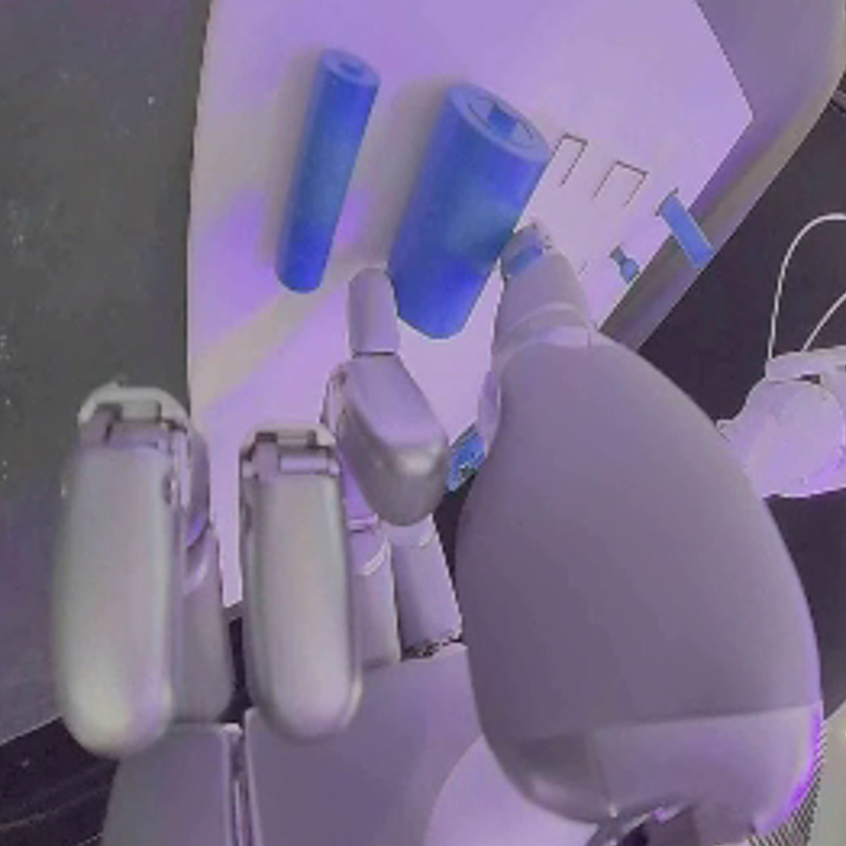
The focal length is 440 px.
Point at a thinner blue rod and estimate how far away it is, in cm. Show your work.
Location: (327, 166)
Edges: (293, 291), (351, 60)
Span in the image = √((351 − 293)² + (291 − 60)²) = 238 px
True span ≈ 4.9 cm
Depth = focal length × true span ÷ span in the image = 440 × 4.9 ÷ 238 = 9.1 cm
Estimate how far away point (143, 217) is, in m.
0.08
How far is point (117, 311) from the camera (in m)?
0.09
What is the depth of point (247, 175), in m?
0.09
